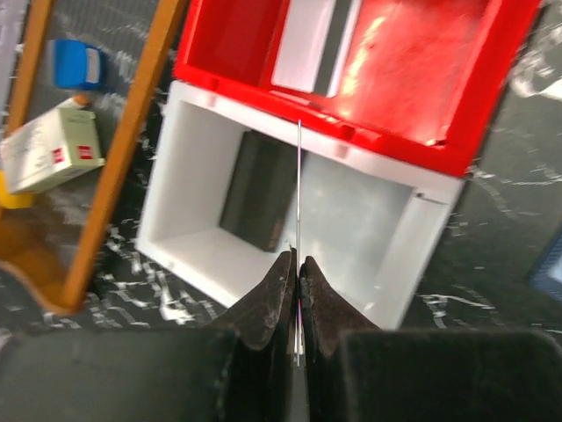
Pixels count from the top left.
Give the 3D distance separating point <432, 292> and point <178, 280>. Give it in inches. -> 9.1 inches
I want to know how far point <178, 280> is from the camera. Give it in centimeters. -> 36.8 centimeters
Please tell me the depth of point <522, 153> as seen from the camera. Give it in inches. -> 8.5 inches
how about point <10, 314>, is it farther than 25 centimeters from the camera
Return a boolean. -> True
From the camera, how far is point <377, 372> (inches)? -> 1.2 inches
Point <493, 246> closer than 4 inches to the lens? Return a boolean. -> False
